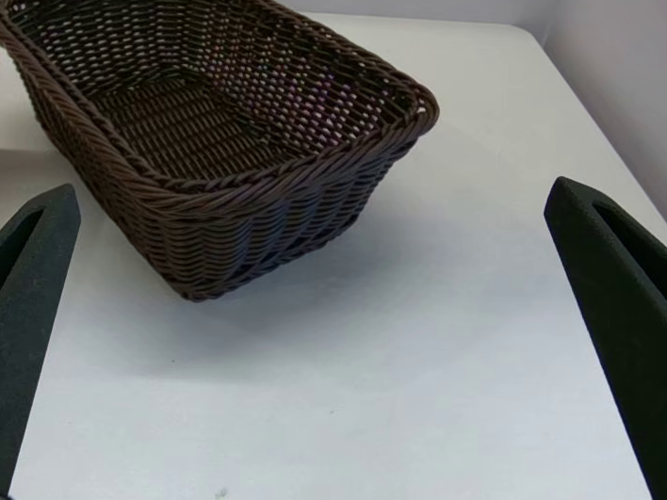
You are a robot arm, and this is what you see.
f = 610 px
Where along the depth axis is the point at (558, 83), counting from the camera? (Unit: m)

0.614 metres.

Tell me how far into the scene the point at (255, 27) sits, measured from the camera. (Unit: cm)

Estimated at 45.9 centimetres.

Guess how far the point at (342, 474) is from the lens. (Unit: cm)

Roughly 27.7 centimetres from the viewpoint.

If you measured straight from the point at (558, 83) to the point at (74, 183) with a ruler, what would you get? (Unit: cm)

They're about 46.2 centimetres apart.

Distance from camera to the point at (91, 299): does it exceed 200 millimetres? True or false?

True.

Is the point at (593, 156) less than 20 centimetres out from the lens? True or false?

False.

